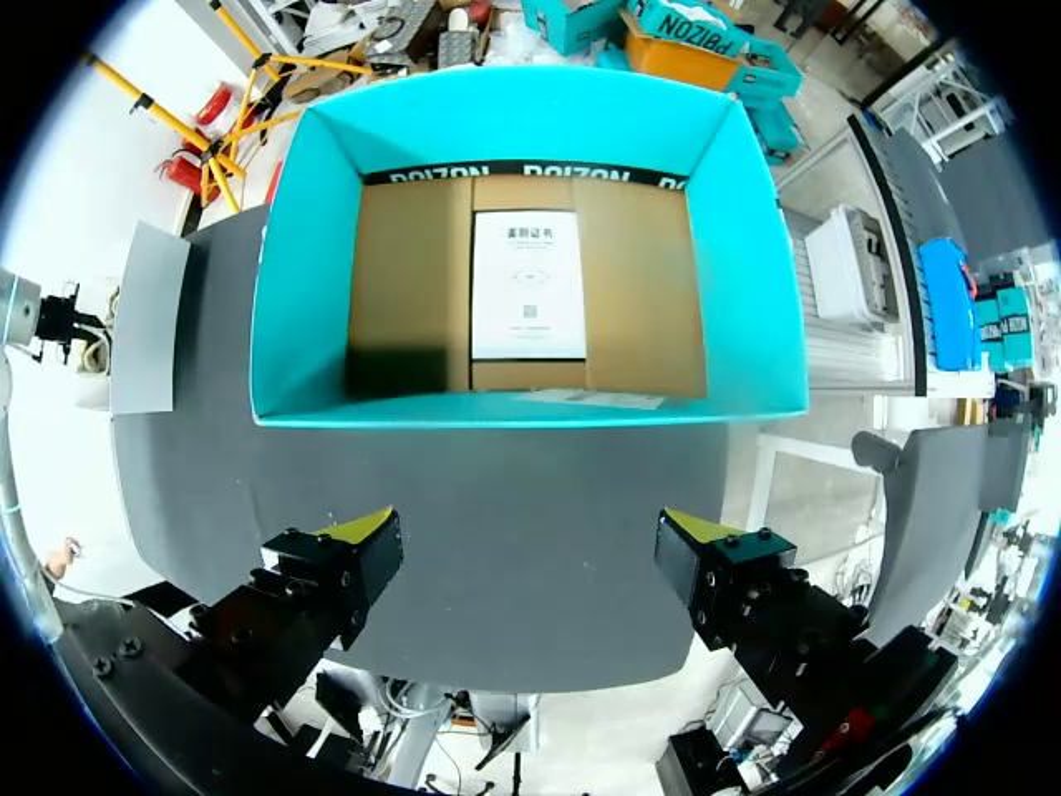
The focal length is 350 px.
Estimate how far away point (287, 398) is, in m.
0.231
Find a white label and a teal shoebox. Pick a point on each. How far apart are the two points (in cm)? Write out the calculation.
White label: pixel (528, 282), depth ≈ 34.5 cm
Teal shoebox: pixel (532, 101), depth ≈ 23.1 cm
Offset across the image ≈ 14.6 cm
Depth offset = 34.5 - 23.1 = 11.4 cm
Straight-line distance = sqrt(offset across the image^2 + depth offset^2) = sqrt(14.6^2 + 11.4^2) = 18.5 cm
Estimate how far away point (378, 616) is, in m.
0.348
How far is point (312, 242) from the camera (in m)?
0.254
